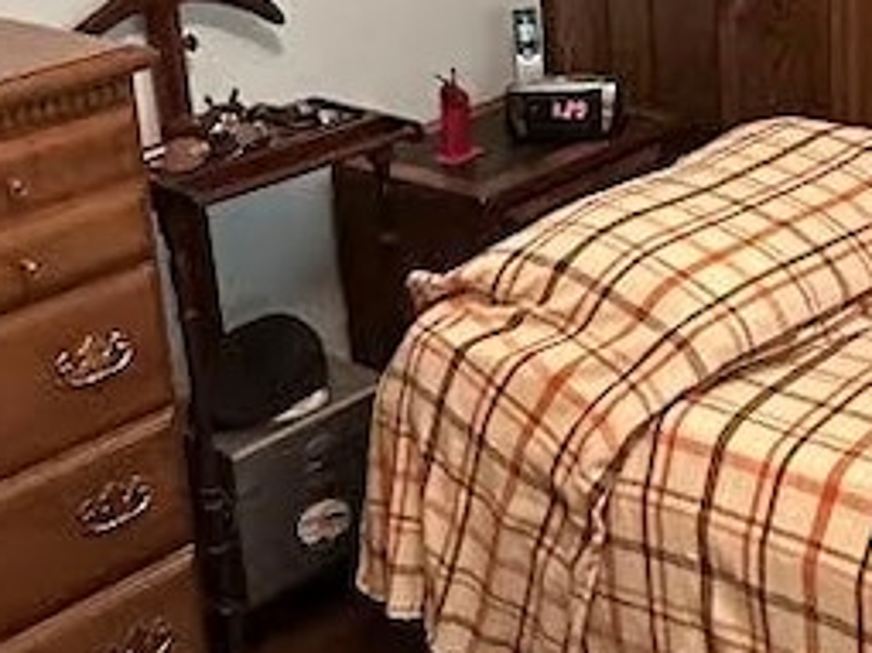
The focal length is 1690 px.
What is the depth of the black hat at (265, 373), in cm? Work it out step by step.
Edge pixels: (270, 312), (270, 425)
Physical size ≈ 17.0 cm
Size in pixels = 425 − 312 = 113 px
Depth = focal length × physical size / size in pixels = 1690 × 17.0 / 113 = 254.2 cm
